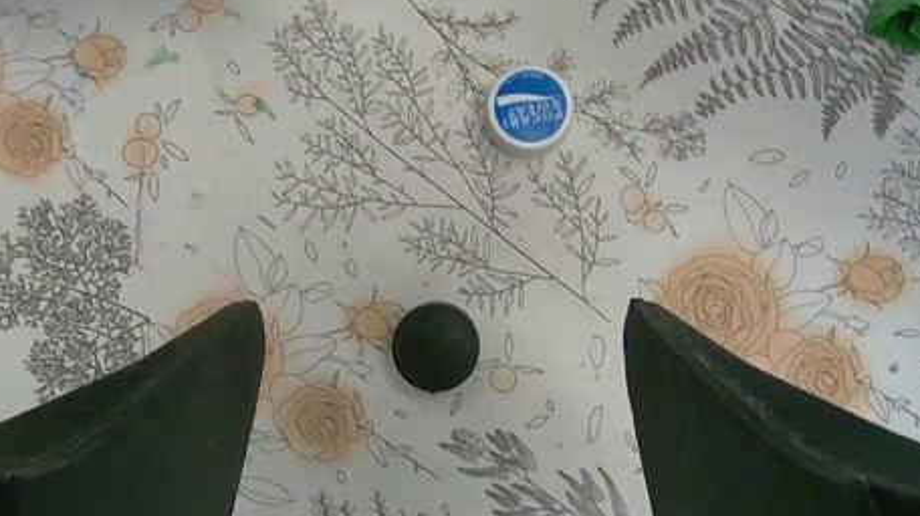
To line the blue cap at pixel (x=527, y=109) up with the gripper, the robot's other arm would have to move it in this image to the left.
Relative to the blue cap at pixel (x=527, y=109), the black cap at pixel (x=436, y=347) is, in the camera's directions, 1.2 in to the left, 3.1 in down and 0.1 in back.
